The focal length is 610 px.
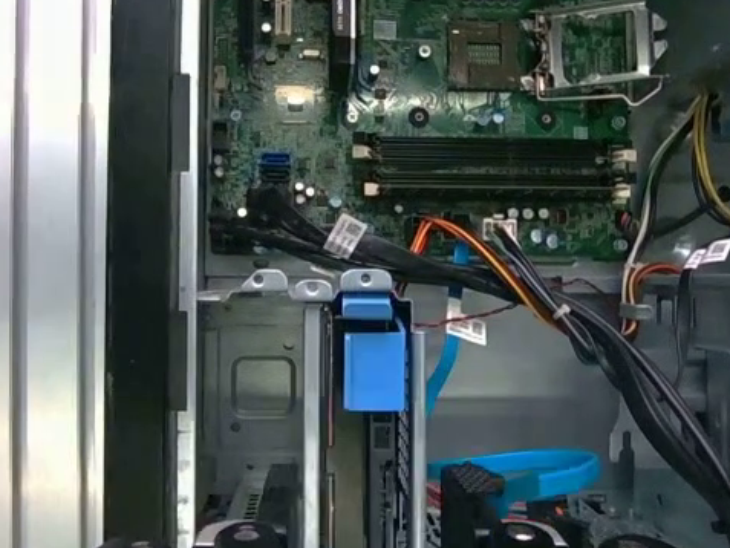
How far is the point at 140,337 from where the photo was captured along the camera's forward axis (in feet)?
0.602

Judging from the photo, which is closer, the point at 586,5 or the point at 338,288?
the point at 338,288

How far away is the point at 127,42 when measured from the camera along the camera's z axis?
0.183 meters

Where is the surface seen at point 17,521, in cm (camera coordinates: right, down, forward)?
(-20.4, 14.5, 34.7)

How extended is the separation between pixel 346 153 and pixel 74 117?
165 millimetres

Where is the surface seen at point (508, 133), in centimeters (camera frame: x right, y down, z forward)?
(8.3, -8.2, 35.5)

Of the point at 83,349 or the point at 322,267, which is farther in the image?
the point at 83,349

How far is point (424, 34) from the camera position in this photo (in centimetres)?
35.2

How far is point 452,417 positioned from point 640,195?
17.3cm

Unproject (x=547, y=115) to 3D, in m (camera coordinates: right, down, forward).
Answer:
(0.106, -0.092, 0.356)

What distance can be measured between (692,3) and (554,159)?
0.101 meters

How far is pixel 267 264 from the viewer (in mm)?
343

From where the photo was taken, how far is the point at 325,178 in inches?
13.57

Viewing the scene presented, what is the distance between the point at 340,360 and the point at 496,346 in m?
0.184

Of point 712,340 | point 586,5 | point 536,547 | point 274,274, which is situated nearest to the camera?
point 536,547

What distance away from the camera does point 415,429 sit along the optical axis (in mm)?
217

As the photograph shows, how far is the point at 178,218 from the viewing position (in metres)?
0.190

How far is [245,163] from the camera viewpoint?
0.340 m

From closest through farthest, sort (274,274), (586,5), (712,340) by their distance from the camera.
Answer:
1. (274,274)
2. (712,340)
3. (586,5)

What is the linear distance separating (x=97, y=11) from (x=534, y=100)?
267 mm

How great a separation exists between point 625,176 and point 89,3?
33.0 cm

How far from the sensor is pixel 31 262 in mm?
348

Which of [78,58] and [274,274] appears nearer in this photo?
[274,274]
